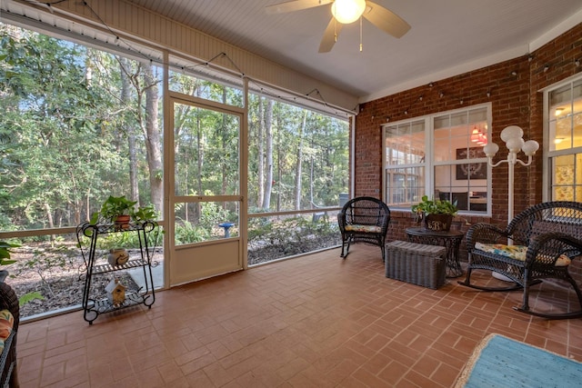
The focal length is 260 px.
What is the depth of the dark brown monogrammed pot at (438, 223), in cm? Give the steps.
Opposite edges: (424, 220), (452, 220)
True span ≈ 35.7 cm
Span in pixels = 452 - 424 = 28 px
Depth = focal length × true span / span in pixels = 260 × 35.7 / 28 = 331.5 cm
